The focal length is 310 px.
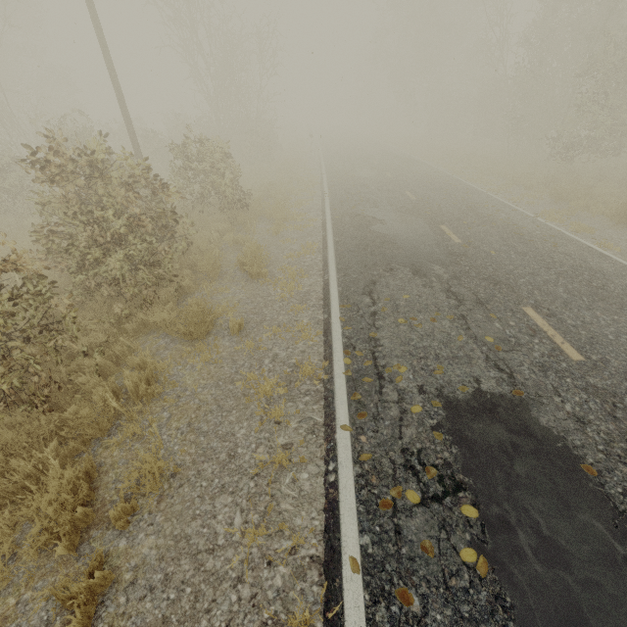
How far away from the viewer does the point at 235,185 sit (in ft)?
40.7

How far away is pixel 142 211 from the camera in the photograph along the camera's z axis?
8.02 metres

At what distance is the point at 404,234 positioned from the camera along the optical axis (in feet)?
31.6

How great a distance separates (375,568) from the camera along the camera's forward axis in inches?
110

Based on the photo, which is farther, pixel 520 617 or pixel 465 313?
pixel 465 313

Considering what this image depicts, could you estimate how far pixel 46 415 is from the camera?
4.23 metres

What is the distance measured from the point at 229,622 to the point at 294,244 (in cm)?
878

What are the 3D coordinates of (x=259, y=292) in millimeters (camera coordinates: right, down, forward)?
(-1291, -500, 7441)

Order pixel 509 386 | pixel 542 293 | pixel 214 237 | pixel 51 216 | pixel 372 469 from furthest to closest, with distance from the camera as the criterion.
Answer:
1. pixel 214 237
2. pixel 51 216
3. pixel 542 293
4. pixel 509 386
5. pixel 372 469

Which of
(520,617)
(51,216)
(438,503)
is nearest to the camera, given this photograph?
(520,617)

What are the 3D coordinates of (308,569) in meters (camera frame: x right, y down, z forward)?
(-0.05, 2.38, 2.91)

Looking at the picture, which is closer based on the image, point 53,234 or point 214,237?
point 53,234

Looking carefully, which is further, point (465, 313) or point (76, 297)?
point (76, 297)

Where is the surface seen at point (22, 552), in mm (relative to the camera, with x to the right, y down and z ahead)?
(-2936, 2403, 3158)

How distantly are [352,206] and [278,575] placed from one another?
12.1 m

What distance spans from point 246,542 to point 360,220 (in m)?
9.96

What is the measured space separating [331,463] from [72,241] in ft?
21.1

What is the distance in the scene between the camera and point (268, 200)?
590 inches

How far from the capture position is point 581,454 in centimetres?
352

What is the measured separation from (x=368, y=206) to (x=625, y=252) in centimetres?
794

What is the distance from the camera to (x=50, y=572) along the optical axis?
118 inches

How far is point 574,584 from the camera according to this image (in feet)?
8.51
